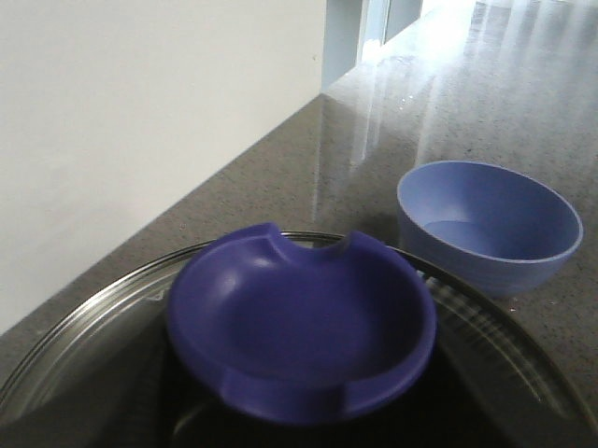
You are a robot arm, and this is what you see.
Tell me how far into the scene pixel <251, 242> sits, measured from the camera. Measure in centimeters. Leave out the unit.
11.8
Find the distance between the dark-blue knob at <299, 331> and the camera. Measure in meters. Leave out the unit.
0.103
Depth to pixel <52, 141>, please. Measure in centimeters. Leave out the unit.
32.2
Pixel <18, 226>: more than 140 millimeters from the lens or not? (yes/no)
Yes.
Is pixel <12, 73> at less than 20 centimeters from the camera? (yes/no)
No.
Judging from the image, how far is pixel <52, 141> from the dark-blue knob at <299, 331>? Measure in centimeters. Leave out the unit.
28.8
